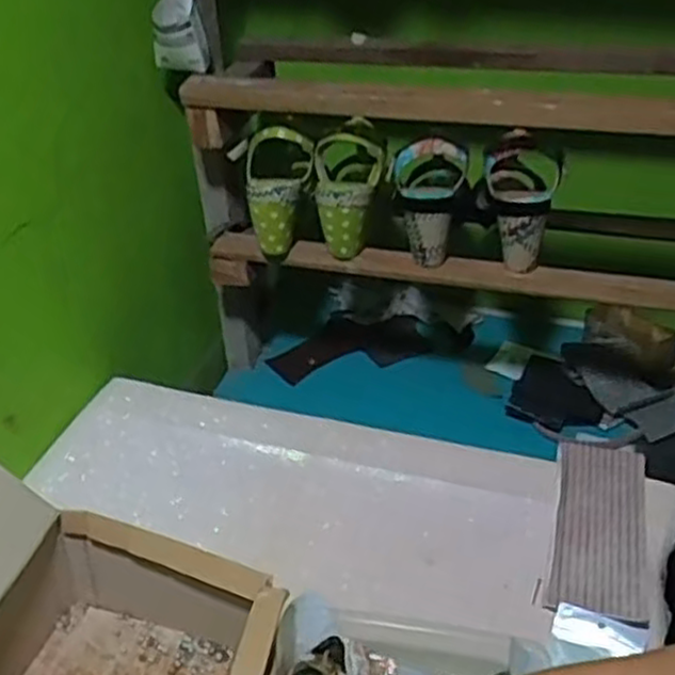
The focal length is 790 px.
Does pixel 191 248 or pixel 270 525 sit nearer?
pixel 270 525

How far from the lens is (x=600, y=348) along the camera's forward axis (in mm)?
1106

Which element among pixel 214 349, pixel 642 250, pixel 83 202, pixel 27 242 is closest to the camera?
pixel 27 242

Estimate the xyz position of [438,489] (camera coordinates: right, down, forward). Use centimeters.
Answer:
(9.8, 14.7, 77.0)

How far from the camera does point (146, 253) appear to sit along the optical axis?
979 mm

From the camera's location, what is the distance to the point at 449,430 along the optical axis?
42.74 inches

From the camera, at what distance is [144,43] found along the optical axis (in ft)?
3.130

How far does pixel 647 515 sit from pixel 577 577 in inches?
4.15

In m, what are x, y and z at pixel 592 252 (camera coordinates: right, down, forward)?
(0.341, -0.114, 1.062)

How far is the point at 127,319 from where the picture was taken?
0.966m

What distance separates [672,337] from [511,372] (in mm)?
240

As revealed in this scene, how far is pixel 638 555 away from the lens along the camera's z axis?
2.340 ft

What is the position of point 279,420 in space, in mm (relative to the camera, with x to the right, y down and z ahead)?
(-61, 88, 838)

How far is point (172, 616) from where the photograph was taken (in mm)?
647

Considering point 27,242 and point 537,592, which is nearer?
point 537,592

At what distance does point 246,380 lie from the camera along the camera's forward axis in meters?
1.132

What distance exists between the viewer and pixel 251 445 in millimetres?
817

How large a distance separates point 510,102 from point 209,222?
457 millimetres

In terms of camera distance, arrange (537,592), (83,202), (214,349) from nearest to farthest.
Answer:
(537,592) → (83,202) → (214,349)

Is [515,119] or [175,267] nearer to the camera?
[515,119]

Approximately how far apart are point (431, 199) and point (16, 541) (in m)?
0.522

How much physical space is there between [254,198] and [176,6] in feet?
0.746

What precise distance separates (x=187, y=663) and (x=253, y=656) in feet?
0.435
